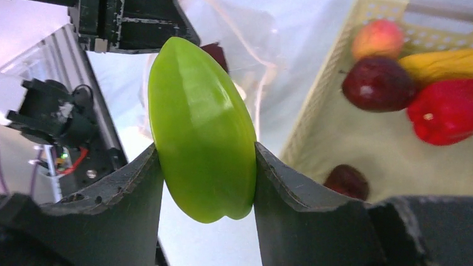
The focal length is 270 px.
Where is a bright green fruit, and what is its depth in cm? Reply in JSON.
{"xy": [201, 124], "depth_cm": 11.6}
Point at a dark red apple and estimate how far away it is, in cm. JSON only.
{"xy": [379, 85], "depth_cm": 33.2}
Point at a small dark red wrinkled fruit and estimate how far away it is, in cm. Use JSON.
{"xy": [346, 181], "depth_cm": 32.1}
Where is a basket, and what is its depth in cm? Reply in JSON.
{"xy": [346, 135], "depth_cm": 38.0}
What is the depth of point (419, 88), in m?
0.345
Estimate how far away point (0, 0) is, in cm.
54.9
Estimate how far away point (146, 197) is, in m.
0.096
